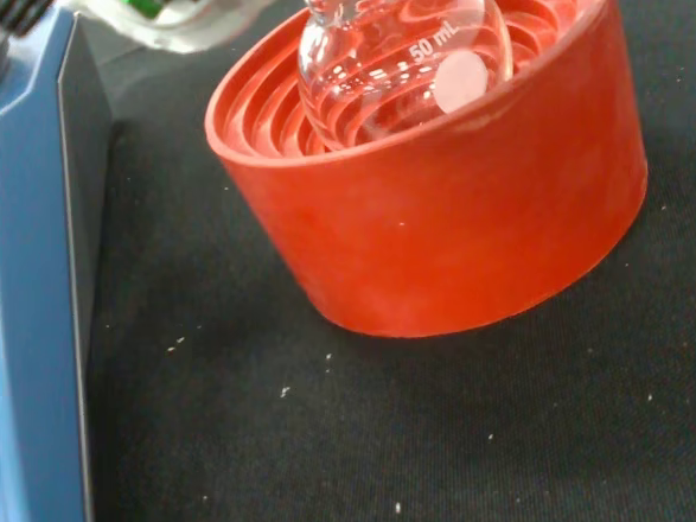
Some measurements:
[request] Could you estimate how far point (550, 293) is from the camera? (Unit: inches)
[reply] approx. 6.0 inches
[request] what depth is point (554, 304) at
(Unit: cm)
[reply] approx. 15.2 centimeters
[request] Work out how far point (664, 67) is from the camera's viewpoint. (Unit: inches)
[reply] approx. 7.8 inches
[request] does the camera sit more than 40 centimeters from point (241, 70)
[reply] no
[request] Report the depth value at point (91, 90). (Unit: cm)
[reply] approx. 30.2 centimeters
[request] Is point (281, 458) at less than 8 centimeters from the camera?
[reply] no
